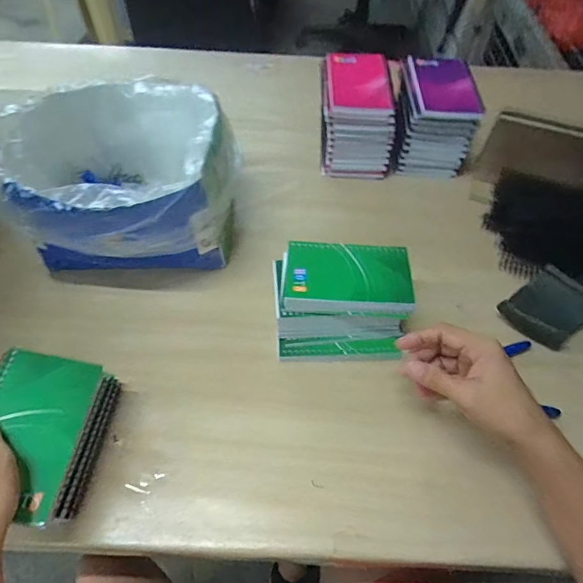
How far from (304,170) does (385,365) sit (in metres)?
0.36

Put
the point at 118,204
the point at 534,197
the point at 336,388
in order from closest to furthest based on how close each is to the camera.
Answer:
the point at 118,204
the point at 336,388
the point at 534,197

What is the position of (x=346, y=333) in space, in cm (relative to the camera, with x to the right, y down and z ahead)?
(5.9, 4.6, 48.6)

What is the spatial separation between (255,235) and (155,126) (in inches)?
7.39

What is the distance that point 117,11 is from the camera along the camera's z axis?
7.104 ft

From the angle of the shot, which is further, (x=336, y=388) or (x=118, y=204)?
(x=336, y=388)

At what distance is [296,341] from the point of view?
0.48m

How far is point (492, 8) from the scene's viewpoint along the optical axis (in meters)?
1.75

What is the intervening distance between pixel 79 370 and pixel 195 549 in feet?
0.61

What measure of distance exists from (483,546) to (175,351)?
0.35m

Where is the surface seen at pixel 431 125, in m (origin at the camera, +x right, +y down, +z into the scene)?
(0.192, -0.228, 0.616)

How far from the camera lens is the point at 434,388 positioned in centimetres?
38.4

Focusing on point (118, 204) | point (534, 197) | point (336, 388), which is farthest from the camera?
point (534, 197)

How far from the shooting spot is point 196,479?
1.360ft

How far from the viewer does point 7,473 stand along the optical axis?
12.26 inches

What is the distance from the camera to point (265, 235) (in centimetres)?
59.9

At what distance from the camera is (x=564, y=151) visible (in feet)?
1.95

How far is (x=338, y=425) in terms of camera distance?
457 millimetres

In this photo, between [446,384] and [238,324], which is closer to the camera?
[446,384]

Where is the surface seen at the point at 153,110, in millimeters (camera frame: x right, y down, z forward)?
(-173, -226, 561)

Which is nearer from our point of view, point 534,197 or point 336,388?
point 336,388

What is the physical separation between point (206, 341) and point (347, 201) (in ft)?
1.05

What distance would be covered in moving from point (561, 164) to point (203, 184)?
0.48m
